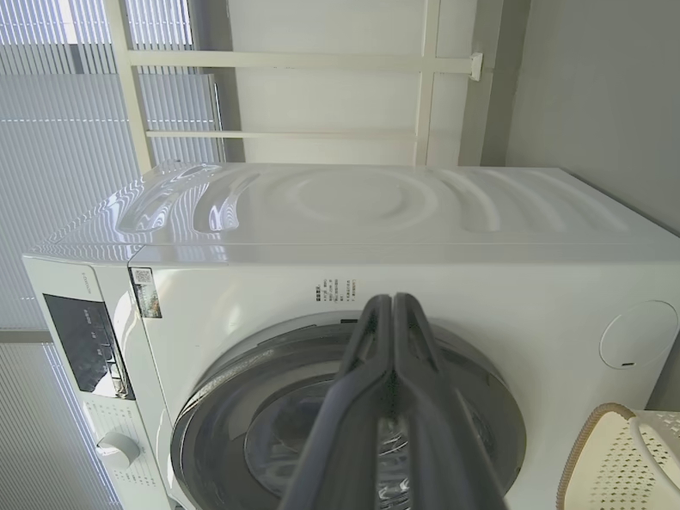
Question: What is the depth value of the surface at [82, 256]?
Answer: Around 0.46 meters.

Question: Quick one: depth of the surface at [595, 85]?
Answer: Around 0.72 meters.

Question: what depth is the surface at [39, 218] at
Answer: Around 1.38 meters.

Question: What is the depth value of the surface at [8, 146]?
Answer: Around 1.28 meters.

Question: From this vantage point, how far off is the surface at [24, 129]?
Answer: Around 1.26 meters.

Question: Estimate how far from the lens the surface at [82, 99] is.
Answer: Around 1.22 meters.

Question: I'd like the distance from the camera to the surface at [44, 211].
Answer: Around 1.37 meters.

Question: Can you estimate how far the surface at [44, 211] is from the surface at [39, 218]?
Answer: Around 0.03 meters.

